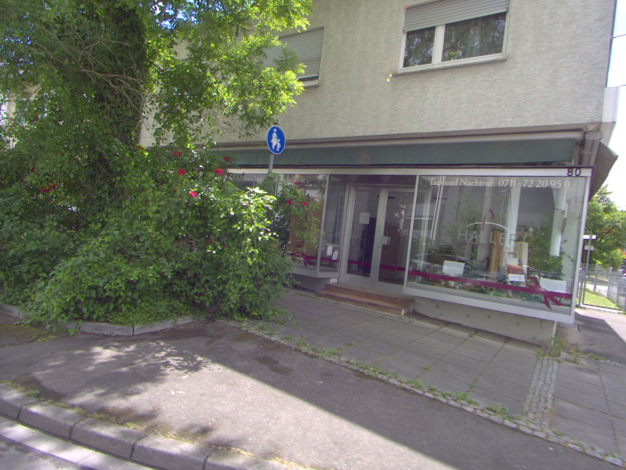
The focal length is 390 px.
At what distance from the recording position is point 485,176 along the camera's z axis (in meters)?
6.58

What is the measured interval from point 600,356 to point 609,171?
10.2ft

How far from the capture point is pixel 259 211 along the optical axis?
15.6ft

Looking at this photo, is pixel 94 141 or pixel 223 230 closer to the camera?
pixel 223 230

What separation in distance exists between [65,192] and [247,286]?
362cm

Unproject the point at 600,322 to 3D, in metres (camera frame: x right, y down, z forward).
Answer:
(7.72, 2.25, 10.10)

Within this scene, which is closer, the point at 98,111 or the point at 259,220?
the point at 259,220

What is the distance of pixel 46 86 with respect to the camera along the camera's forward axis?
493 cm

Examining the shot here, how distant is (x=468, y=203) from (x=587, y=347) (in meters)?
6.13

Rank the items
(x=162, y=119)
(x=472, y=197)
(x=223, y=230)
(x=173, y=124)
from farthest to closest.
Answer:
(x=472, y=197) > (x=173, y=124) > (x=162, y=119) > (x=223, y=230)

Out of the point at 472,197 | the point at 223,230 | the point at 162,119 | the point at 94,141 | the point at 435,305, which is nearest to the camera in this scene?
the point at 223,230

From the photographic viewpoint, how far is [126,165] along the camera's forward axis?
5.72 m

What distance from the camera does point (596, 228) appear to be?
31535 millimetres

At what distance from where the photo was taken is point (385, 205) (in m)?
8.74

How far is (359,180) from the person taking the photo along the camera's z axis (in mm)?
8984

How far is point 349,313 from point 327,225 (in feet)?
9.26

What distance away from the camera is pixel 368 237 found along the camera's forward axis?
47.2 feet

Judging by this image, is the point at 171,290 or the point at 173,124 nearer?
the point at 171,290

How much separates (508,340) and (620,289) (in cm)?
1242

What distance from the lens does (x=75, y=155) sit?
5.30m

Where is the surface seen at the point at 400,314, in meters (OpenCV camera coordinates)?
(1.66, 1.45, 7.23)

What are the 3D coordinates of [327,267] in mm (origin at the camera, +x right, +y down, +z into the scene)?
(346, 748, 9076)

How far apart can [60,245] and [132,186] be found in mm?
1184
